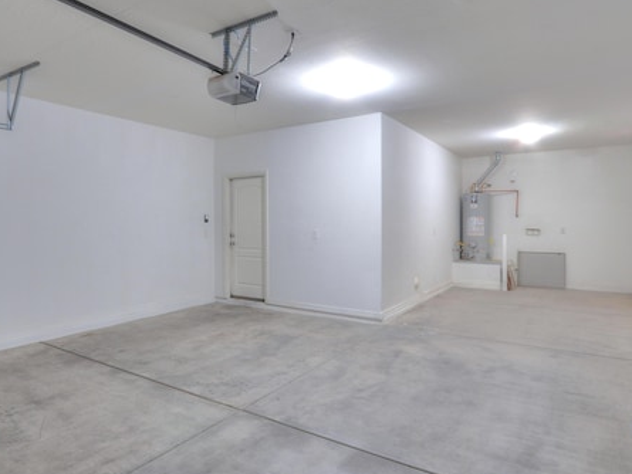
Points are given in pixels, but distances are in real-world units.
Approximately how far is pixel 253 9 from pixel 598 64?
309cm

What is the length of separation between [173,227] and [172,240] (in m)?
0.19

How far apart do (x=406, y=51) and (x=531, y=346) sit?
3.21 meters

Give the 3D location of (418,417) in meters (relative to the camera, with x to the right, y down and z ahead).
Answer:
(0.67, 1.21, 2.84)

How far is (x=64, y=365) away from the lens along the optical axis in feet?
12.0

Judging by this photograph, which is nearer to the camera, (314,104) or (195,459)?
(195,459)

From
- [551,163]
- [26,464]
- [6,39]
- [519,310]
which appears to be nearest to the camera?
[26,464]

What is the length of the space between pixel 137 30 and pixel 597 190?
8328 mm

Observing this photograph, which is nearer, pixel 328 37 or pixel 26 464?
pixel 26 464

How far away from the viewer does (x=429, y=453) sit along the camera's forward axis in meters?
2.41

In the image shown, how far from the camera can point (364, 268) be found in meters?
5.41

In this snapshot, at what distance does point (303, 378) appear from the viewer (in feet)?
11.4

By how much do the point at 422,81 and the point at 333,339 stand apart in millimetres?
2843

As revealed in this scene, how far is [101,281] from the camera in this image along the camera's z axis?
16.5ft

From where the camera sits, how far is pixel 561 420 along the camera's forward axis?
2875 mm

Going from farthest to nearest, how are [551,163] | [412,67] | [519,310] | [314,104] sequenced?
[551,163]
[519,310]
[314,104]
[412,67]

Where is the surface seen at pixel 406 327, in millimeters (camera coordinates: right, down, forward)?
(1092, 1102, 5187)

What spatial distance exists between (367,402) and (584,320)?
4.10 metres

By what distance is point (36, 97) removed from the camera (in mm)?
4239

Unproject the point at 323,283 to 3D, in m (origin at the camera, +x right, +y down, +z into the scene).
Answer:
(0.08, 0.63, 5.73)

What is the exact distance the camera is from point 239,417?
2.76 meters

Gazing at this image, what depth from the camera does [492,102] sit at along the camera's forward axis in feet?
16.1

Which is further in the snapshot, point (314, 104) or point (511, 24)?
point (314, 104)
